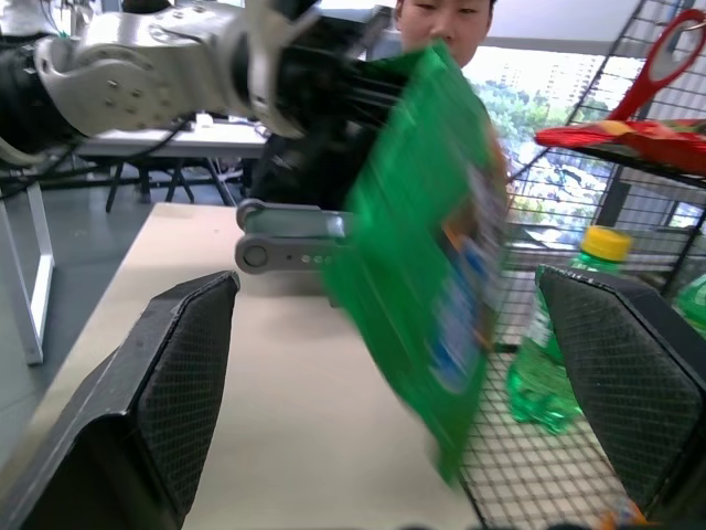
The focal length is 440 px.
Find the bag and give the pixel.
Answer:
(430, 265)

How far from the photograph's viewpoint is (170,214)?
1.986 feet

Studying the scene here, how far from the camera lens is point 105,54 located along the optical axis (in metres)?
0.23

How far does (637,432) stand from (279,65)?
0.21m

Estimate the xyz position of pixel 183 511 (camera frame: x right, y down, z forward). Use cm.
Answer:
(-2.6, 3.9, 6.8)

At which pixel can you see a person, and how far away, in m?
[441, 21], 0.643 m

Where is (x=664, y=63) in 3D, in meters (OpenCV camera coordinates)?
(0.228, -0.145, 0.311)

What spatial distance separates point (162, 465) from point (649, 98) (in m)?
0.40

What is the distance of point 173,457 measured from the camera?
0.07m

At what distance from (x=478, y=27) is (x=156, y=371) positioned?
0.74 meters

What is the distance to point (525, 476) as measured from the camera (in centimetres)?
29.2

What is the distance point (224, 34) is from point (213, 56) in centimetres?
1.3

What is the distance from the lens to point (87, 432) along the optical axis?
0.05 metres

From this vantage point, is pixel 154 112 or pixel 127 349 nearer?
pixel 127 349

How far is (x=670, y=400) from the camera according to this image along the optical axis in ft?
0.20

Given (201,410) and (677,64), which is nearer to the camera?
(201,410)

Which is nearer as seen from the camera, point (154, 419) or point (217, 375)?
point (154, 419)

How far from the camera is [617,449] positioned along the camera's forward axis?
0.07 meters

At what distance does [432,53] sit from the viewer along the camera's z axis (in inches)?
6.06
